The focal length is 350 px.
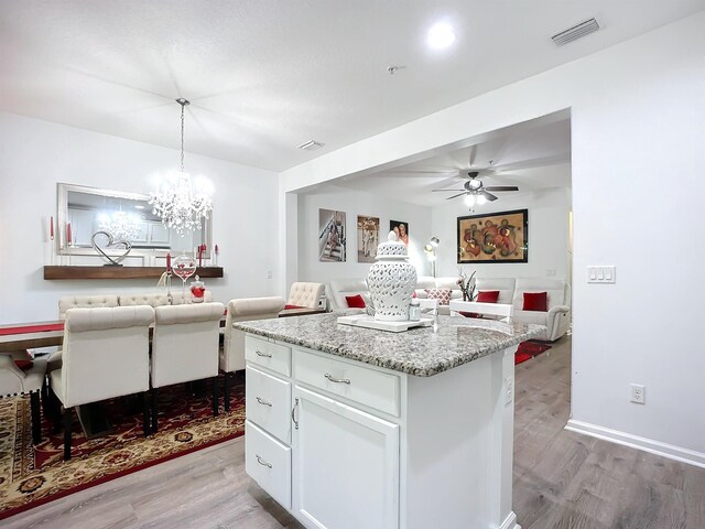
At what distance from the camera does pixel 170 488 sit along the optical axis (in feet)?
5.69

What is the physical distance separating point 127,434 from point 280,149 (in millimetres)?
3253

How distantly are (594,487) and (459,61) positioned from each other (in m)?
2.66

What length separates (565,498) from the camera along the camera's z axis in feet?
5.41

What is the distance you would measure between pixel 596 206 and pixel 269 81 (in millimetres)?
2529

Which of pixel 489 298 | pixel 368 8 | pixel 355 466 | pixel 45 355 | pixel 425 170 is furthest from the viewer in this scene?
pixel 489 298

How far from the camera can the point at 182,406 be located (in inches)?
109

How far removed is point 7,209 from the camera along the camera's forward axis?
3.25m

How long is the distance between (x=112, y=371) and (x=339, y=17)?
250cm

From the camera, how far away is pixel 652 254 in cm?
210

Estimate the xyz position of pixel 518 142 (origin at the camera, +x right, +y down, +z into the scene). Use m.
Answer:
(1.79, -1.31, 3.78)

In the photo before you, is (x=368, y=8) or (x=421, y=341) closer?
(x=421, y=341)

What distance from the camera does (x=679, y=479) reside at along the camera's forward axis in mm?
1786

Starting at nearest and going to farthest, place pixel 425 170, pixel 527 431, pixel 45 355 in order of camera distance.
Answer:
pixel 527 431, pixel 45 355, pixel 425 170

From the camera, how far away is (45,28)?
209 centimetres

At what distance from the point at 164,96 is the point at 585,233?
11.3 feet

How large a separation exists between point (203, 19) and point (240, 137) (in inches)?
73.4

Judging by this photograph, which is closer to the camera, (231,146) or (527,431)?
(527,431)

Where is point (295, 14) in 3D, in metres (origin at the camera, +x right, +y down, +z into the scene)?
(-0.33, -1.44, 2.02)

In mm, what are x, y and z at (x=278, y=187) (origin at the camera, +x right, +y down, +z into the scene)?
(-1123, -1156, 5285)

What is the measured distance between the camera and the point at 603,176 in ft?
7.53

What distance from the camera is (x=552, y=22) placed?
81.2 inches

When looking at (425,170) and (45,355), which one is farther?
(425,170)
